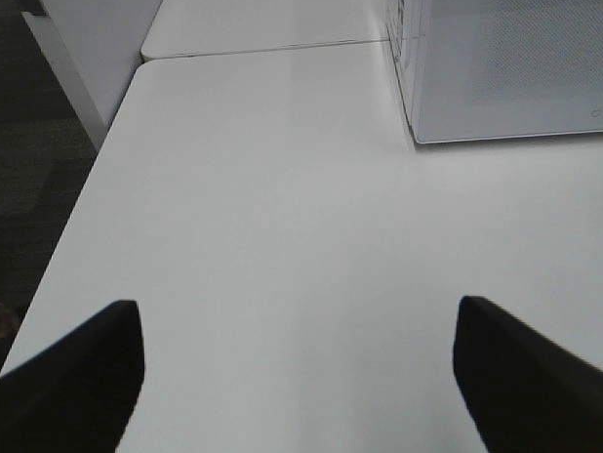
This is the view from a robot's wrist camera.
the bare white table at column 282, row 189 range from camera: 49.6 cm
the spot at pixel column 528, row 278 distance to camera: 39.9 cm
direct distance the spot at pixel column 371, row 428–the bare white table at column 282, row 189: 24.5 cm
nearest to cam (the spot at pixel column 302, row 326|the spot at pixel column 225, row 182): The spot at pixel column 302, row 326
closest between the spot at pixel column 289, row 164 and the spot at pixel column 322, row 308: The spot at pixel column 322, row 308
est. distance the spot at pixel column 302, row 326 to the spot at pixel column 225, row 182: 19.4 cm
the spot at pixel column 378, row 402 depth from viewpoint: 34.9 cm
